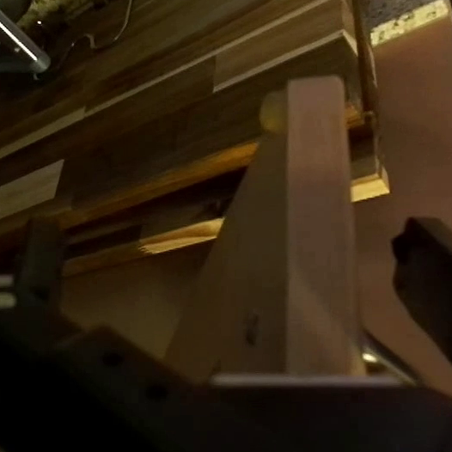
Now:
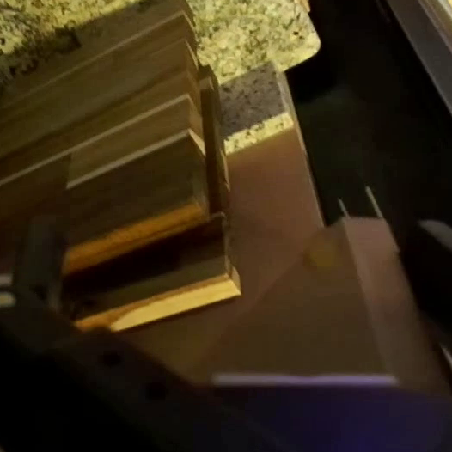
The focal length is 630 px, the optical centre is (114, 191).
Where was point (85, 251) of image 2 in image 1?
[234, 154]
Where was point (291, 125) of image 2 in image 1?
[445, 12]
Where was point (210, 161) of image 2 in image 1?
[361, 60]
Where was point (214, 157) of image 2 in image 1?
[363, 54]
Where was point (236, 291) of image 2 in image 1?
[385, 190]
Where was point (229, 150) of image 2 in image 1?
[374, 43]
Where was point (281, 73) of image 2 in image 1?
out of view
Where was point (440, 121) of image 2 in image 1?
out of view
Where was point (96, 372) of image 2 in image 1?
on the gripper
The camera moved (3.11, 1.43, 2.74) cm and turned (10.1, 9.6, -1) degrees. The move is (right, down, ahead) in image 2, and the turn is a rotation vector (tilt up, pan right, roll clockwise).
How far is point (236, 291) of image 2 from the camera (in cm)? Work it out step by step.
Same point in image 1: (385, 190)
Lens distortion: small
Corrected for the turn = (385, 190) rotated by (-10.1, -9.6, 1) degrees = (269, 303)
Parallax in x = 269 − 236 = 33 px
Pixels from centre = 269 − 114 = 155 px
Depth = (focal length × move right − pixels from centre × move ahead) ÷ parallax = (630 × 3.11 − 155 × 2.74) ÷ 33 = (1959.3 − 424.7) ÷ 33 = 1534.6 ÷ 33 = 46.5 cm
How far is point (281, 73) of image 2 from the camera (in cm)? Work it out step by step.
Same point in image 1: out of view, so can't triangulate
Depth ≈ 71.0 cm
